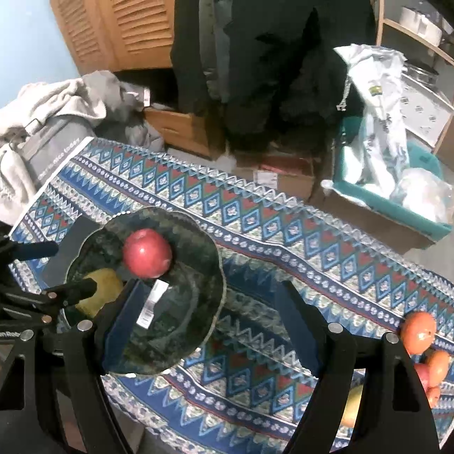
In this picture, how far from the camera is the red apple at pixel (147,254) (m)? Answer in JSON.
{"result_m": 0.283}
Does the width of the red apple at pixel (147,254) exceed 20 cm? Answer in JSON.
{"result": false}
